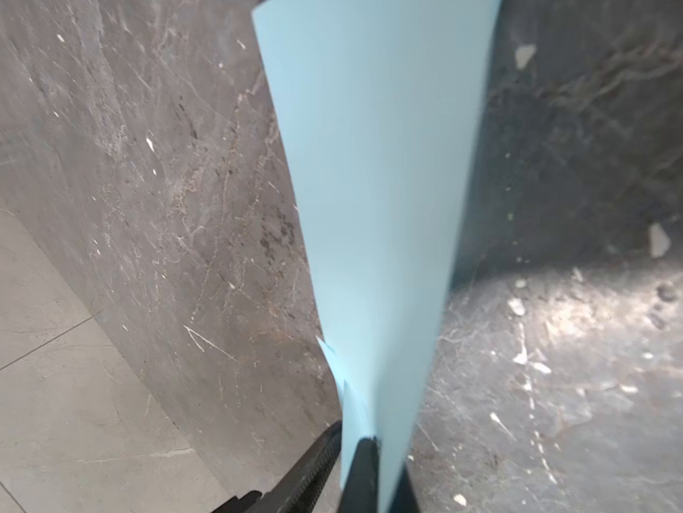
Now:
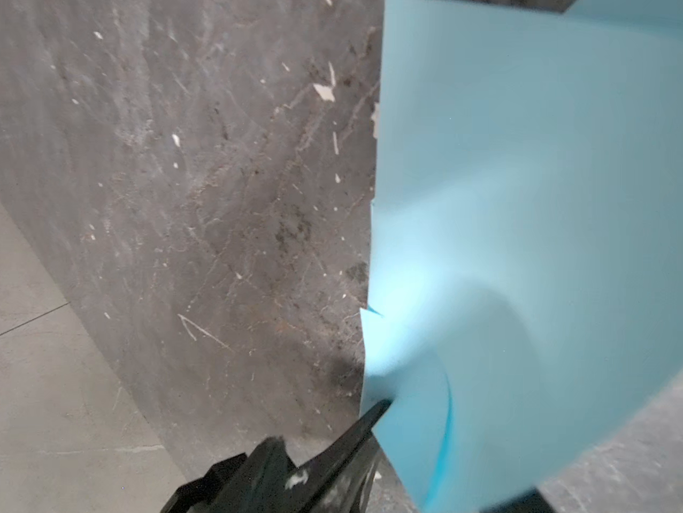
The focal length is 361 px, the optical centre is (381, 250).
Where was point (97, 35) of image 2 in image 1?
[60, 38]
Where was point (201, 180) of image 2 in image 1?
[180, 186]
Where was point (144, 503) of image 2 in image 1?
[181, 505]
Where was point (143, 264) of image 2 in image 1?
[145, 277]
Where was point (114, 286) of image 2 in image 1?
[125, 299]
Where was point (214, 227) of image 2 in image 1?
[200, 235]
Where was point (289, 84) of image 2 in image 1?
[247, 65]
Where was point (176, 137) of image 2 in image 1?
[149, 142]
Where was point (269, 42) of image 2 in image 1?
[219, 16]
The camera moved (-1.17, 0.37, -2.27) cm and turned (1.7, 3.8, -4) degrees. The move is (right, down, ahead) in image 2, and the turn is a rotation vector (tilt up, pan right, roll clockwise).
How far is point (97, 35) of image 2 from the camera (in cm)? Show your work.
Same point in image 1: (60, 38)
Lens distortion: small, but non-square pixels can throw off triangulation
Depth by eye ≈ 19.7 cm
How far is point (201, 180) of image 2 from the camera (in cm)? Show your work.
Same point in image 1: (180, 186)
Lens distortion: small
Without the rotation = (180, 186) rotated by (-1.7, -3.8, 4) degrees = (153, 179)
Parallax in x = 153 - 201 = -48 px
Pixels from centre = 153 - 381 = -228 px
Depth = (focal length * move right - pixels from centre * move ahead) / parallax = (361 * (-1.17) - (-228) * (-2.27)) / (-48) = (-422.37 - 517.56) / (-48) = -939.93 / (-48) = 19.6 cm
